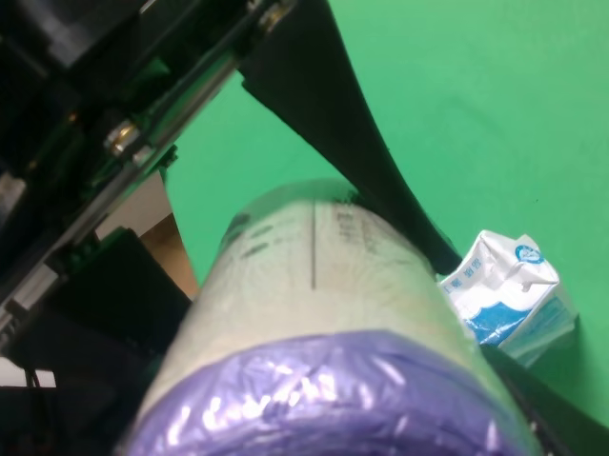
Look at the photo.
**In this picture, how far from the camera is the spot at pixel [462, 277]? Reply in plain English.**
From the viewpoint of this photo, the spot at pixel [462, 277] is 0.253 metres away.

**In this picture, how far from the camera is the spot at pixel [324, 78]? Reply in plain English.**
From the viewpoint of this photo, the spot at pixel [324, 78] is 0.112 metres away.

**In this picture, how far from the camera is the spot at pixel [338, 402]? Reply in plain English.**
From the viewpoint of this photo, the spot at pixel [338, 402] is 0.074 metres away.

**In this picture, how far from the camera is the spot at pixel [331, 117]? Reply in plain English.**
From the viewpoint of this photo, the spot at pixel [331, 117] is 0.116 metres away.

